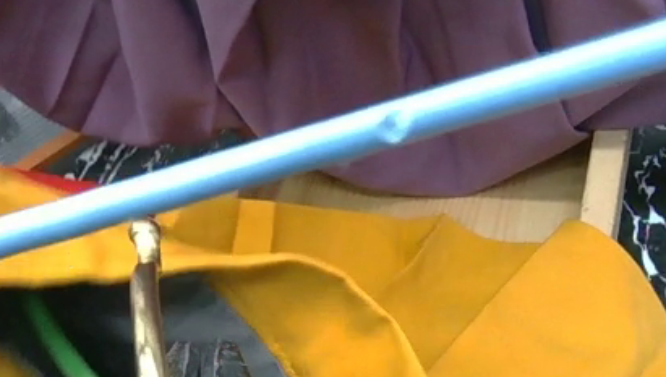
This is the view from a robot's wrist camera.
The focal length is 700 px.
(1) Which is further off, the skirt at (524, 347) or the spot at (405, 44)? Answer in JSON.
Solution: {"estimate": "spot at (405, 44)"}
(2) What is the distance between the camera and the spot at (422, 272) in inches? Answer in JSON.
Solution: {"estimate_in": 16.5}
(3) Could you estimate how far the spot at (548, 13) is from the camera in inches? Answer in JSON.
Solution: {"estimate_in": 14.1}
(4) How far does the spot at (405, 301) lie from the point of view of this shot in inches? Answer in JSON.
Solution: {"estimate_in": 16.1}
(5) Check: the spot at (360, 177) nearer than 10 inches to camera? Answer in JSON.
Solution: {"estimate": false}
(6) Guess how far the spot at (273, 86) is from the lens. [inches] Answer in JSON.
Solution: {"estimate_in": 16.0}
